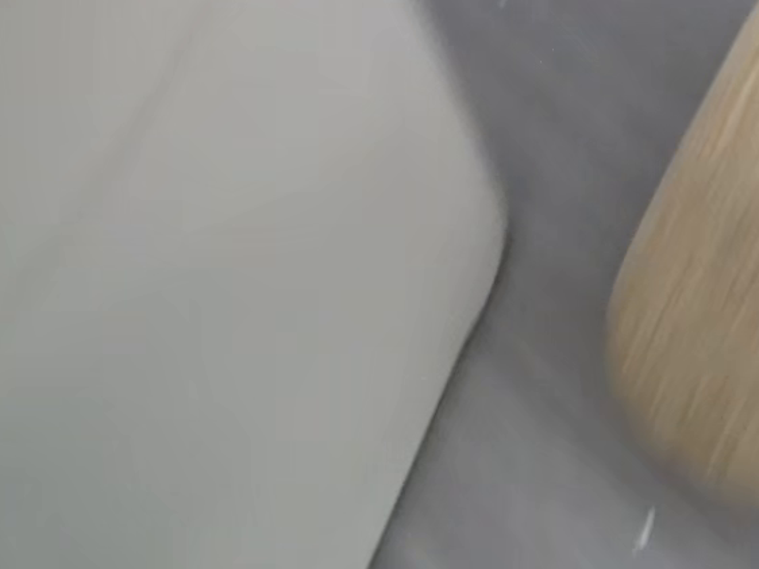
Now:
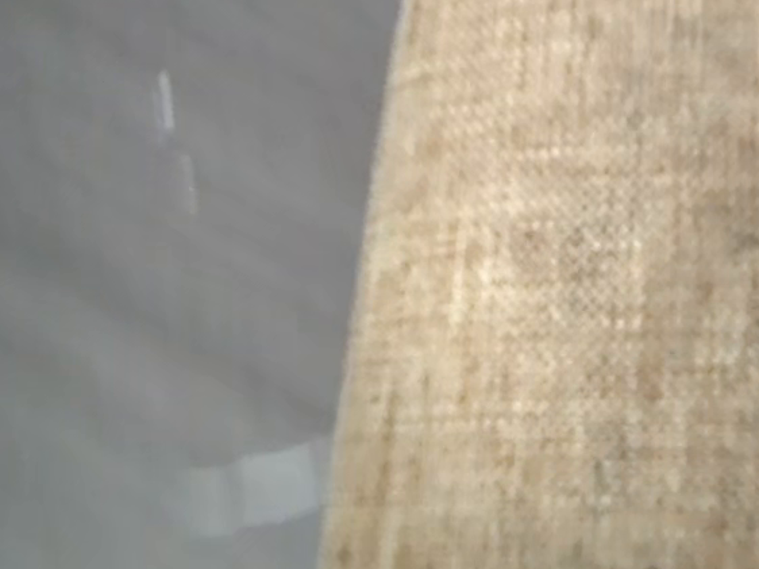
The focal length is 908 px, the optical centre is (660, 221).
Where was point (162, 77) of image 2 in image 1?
[649, 513]
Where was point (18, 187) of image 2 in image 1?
[525, 565]
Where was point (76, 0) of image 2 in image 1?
[596, 429]
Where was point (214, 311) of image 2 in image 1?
out of view
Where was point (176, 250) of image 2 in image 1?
out of view
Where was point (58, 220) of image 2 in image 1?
out of view
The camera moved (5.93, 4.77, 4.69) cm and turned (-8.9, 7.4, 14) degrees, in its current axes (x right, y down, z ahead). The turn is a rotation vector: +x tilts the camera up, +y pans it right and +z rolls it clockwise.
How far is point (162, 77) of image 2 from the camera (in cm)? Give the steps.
Same point in image 1: (649, 513)
Lens distortion: small, but non-square pixels can throw off triangulation
Depth ≈ 13.8 cm
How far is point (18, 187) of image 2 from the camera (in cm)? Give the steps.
Same point in image 1: (525, 565)
Lens distortion: small, but non-square pixels can throw off triangulation
Depth ≈ 13.7 cm
